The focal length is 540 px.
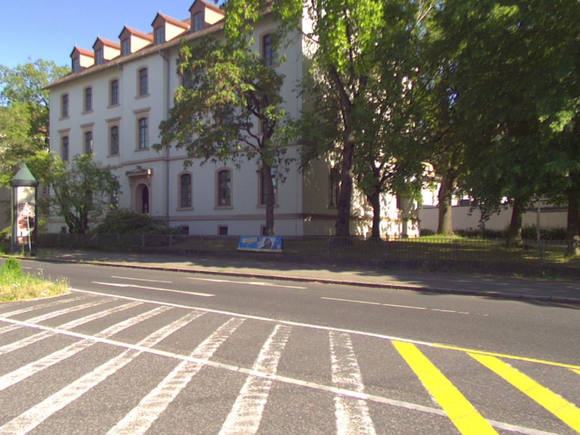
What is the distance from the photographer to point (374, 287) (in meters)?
15.7

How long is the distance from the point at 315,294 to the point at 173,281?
5550 mm

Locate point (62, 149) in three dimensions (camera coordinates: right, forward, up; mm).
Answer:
(-19636, 44382, 5720)

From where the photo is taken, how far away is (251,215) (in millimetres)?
32006

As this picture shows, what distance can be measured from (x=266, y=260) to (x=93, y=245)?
1514cm

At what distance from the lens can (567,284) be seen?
1559cm

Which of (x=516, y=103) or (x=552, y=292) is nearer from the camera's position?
(x=552, y=292)

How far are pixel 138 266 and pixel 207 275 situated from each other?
4.75 meters

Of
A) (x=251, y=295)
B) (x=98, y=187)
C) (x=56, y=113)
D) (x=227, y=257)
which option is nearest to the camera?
(x=251, y=295)

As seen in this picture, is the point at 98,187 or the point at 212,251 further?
the point at 98,187

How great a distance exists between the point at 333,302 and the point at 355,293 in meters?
2.71

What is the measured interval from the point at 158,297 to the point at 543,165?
1206 cm

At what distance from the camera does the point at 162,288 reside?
45.9 feet

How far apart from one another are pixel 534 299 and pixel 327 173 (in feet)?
64.6

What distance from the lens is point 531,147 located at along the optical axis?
1748 cm

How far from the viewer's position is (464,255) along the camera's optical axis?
21.4 meters

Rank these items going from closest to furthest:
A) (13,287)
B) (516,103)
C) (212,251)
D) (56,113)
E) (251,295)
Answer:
1. (13,287)
2. (251,295)
3. (516,103)
4. (212,251)
5. (56,113)

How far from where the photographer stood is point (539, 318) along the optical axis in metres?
10.1

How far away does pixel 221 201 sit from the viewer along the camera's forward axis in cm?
3394

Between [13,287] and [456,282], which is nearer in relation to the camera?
[13,287]

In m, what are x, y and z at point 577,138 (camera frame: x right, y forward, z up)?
(8.50, 17.22, 2.29)

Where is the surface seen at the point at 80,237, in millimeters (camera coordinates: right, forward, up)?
(-14239, 35048, -1324)

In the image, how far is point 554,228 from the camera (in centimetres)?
4358
